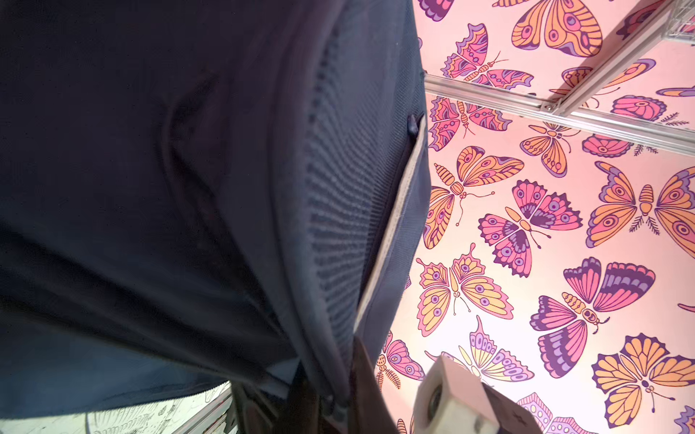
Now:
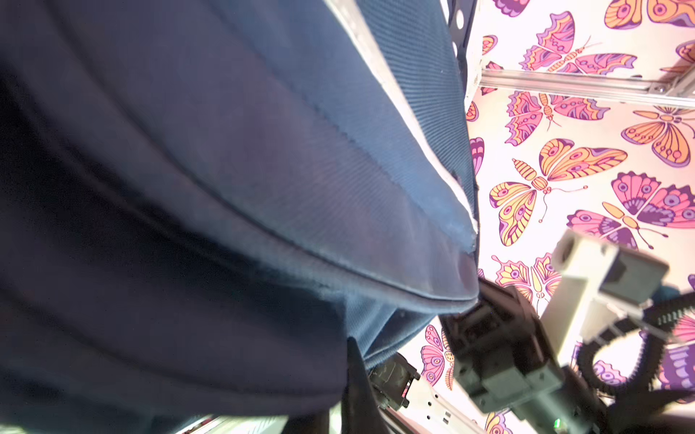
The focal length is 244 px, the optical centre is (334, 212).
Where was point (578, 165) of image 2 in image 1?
[487, 172]
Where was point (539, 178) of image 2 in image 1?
[457, 183]
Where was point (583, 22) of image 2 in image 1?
[494, 38]
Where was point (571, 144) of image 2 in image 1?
[482, 152]
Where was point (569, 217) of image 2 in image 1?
[480, 220]
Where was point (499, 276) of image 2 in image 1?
[423, 279]
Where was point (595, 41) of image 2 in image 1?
[503, 57]
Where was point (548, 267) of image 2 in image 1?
[463, 268]
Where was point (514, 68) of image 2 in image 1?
[436, 74]
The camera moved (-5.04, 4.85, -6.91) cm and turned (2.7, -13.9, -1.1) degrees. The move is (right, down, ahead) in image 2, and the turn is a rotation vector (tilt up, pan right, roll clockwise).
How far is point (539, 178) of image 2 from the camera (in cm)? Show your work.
Same point in image 1: (457, 183)
Lens distortion: small
With the camera's turn undone = (457, 183) rotated by (-2.7, 13.9, 1.1) degrees = (543, 194)
Parallax in y = 194 − 178 = 16 px
Pixels from centre = 194 − 212 = -18 px
Depth = (focal length × move down − pixels from centre × move ahead) / parallax = (244 × 4.85 − (-18) × (-6.91)) / 16 = (1183.4 − 124.38) / 16 = 1059.02 / 16 = 66.2 cm
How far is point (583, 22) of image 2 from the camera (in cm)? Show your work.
Same point in image 1: (494, 38)
Lens distortion: small, but non-square pixels can throw off triangulation
Estimated depth ≈ 52.2 cm
